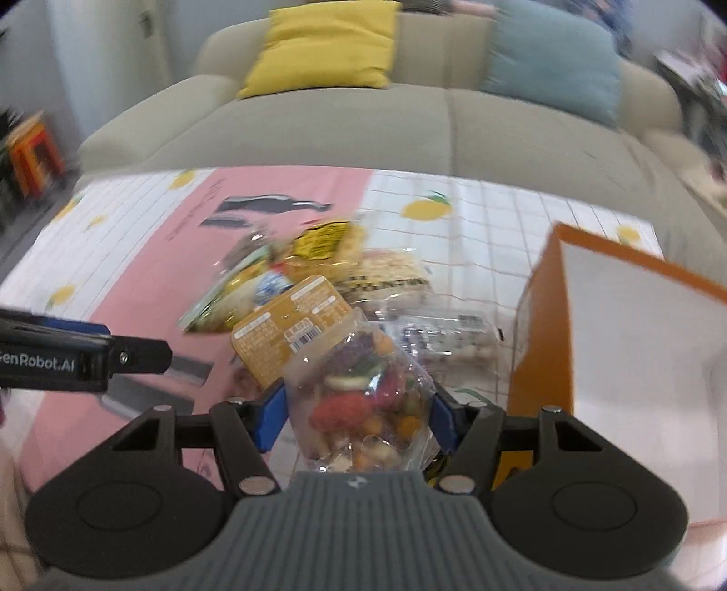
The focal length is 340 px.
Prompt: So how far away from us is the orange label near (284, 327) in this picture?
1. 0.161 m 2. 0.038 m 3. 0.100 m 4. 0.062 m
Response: 1

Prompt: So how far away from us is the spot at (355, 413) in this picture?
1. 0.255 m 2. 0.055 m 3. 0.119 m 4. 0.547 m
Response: 3

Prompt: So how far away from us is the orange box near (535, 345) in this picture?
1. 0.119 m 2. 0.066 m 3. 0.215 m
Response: 3

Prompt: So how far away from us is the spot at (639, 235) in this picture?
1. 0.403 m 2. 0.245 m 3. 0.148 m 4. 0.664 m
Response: 1

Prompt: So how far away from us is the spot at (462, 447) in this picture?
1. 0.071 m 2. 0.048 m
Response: 1

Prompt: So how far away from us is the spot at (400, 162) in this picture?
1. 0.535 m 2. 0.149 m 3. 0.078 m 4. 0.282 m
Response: 1

